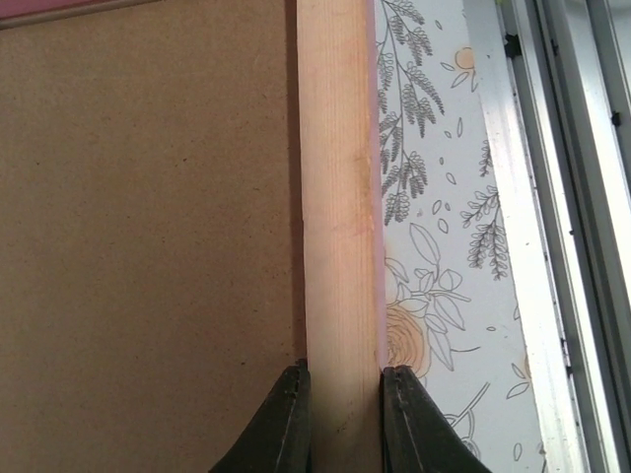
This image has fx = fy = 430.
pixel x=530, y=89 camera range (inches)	7
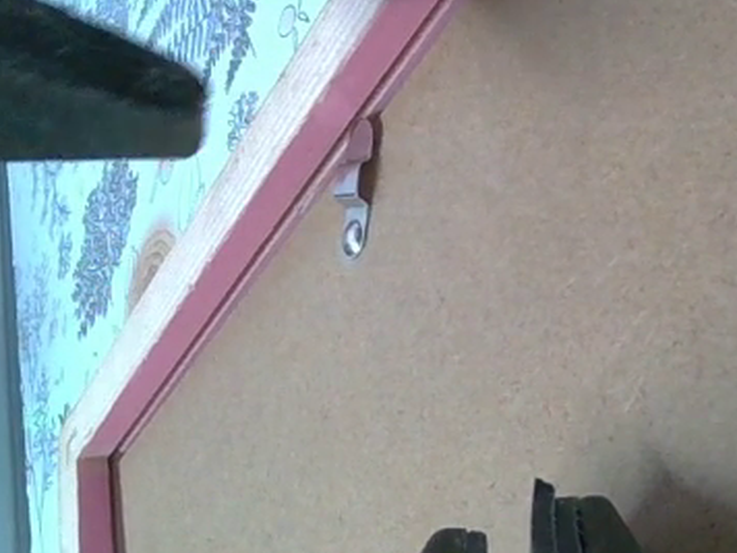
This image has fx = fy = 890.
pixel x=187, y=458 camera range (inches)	8
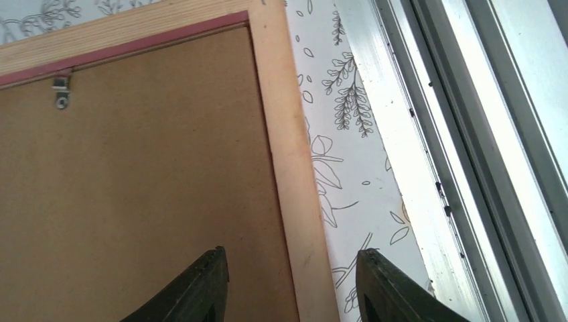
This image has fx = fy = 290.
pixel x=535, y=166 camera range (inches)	5
